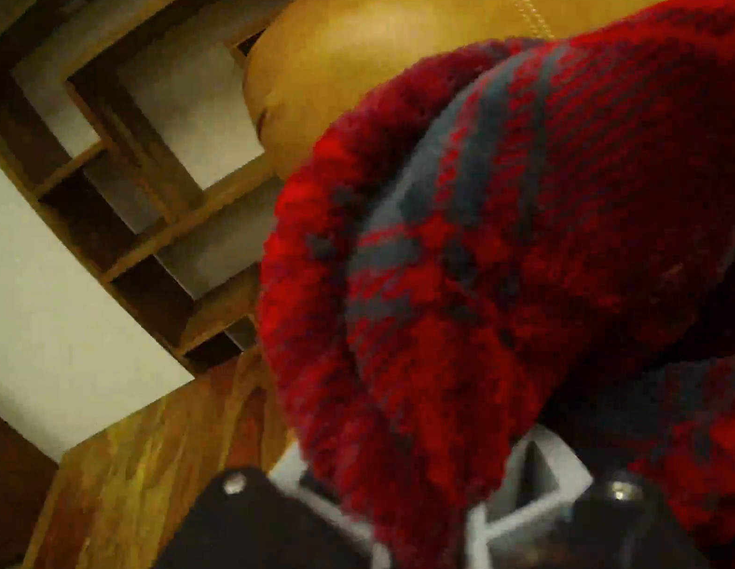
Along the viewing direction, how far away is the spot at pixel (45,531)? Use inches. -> 30.9
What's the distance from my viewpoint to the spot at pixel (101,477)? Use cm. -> 82.6
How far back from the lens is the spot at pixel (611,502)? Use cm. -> 7.1
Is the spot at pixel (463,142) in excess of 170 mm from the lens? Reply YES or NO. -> NO
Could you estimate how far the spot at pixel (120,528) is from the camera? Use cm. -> 68.0
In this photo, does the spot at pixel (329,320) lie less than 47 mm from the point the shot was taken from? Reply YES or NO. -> NO
